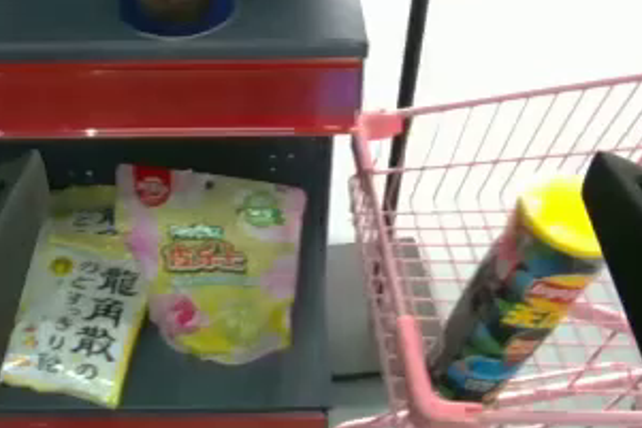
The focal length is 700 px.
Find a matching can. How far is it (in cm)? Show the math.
Pixel: (523, 294)
Edges: (479, 267), (566, 316)
Size in the image = sqrt((566 - 479)**2 + (316 - 267)**2) = 100 px
True size ~ 6.5 cm
Distance from the camera = focal length * true size / size in the image = 700 * 6.5 / 100 = 45.5 cm
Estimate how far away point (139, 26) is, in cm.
36.9
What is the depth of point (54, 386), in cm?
68.3
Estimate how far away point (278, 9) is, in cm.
38.4
